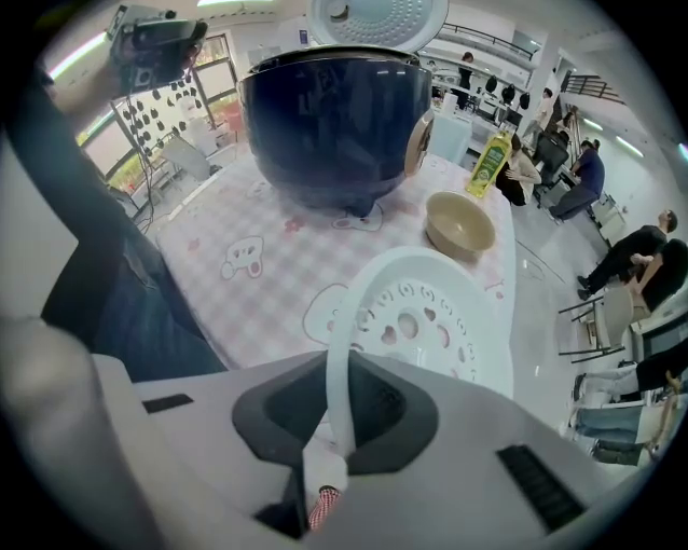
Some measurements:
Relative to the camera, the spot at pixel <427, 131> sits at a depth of 0.16 m.
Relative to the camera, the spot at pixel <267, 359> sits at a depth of 0.18 m.
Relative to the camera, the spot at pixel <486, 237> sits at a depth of 0.20 m.
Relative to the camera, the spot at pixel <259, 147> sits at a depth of 0.16 m.
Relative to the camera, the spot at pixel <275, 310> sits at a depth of 0.20 m.
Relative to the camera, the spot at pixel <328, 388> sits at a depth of 0.09 m.
